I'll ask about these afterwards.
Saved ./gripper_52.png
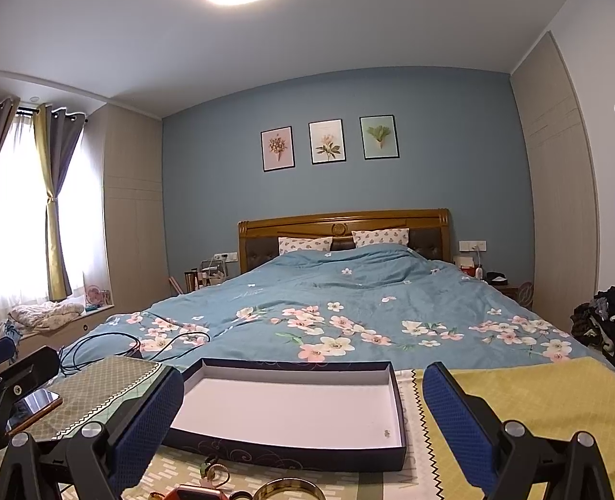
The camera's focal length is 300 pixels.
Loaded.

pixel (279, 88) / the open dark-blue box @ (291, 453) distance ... 9.7 feet
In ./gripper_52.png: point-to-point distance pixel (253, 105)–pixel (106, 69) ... 4.8 feet
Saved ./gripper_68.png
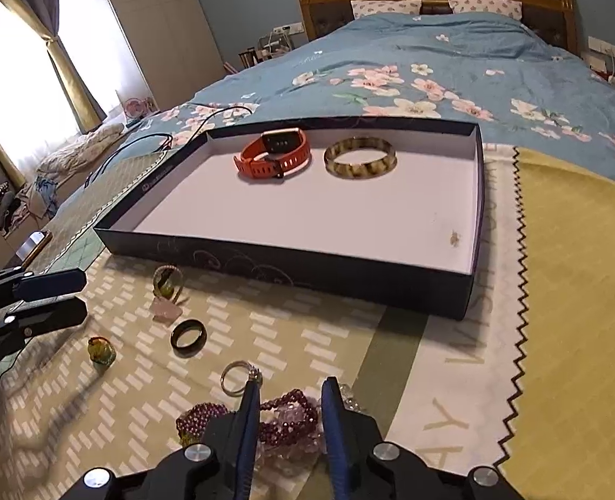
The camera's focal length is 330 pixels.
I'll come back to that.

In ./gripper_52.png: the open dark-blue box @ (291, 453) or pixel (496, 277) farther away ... pixel (496, 277)
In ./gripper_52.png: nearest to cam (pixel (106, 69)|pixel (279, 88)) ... pixel (106, 69)
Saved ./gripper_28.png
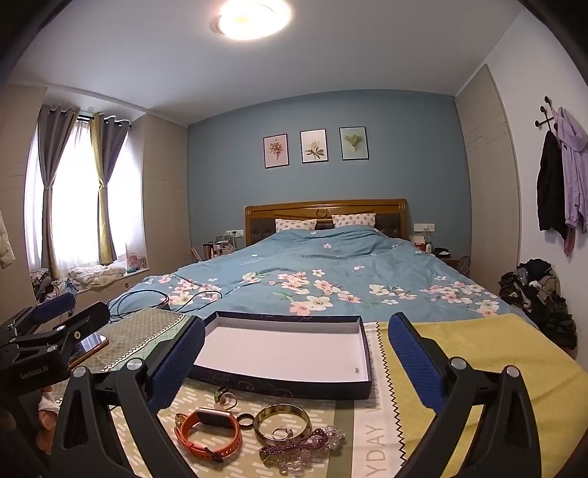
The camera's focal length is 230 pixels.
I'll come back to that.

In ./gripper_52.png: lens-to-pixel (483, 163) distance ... 7.1 feet
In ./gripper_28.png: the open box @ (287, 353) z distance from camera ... 1.2 feet
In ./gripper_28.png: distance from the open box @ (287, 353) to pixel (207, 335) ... 0.6 feet
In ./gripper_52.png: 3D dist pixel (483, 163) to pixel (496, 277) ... 3.2 feet
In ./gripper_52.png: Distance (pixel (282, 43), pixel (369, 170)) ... 4.3 feet
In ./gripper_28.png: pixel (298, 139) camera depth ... 7.9 feet
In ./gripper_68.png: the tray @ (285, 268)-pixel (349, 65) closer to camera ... the tray @ (285, 268)
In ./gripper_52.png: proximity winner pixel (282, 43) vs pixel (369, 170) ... pixel (282, 43)
